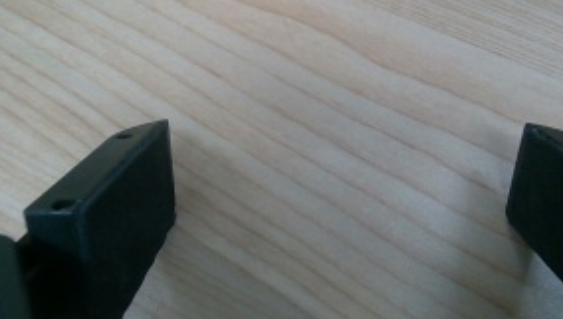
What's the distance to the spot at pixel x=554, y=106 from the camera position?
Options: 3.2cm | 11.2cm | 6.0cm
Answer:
11.2cm
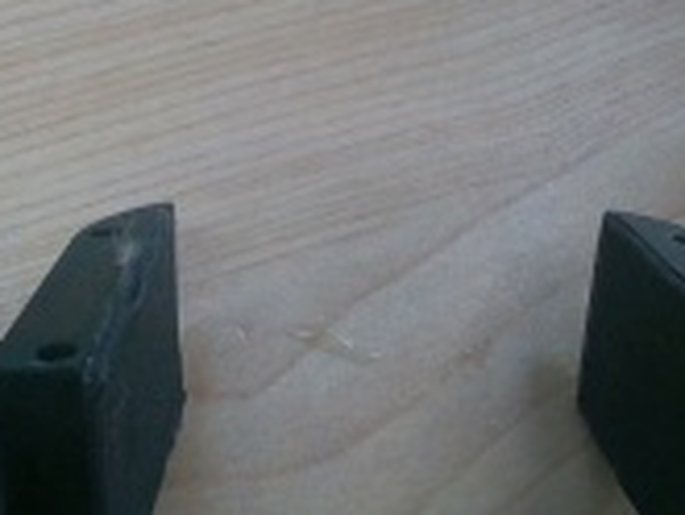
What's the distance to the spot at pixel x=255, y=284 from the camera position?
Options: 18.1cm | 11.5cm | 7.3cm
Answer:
11.5cm
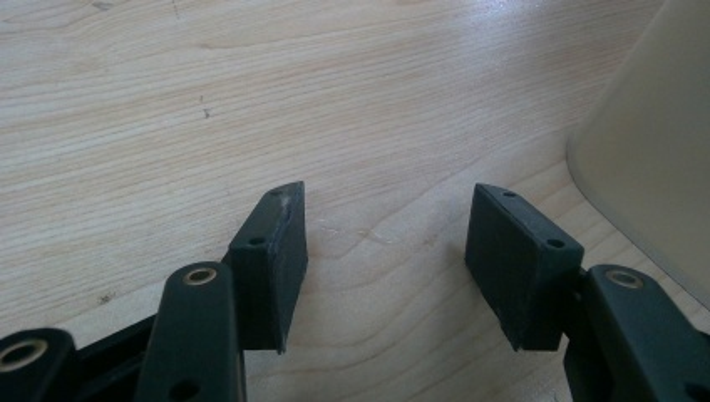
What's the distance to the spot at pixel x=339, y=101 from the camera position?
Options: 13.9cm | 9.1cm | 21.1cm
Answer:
13.9cm
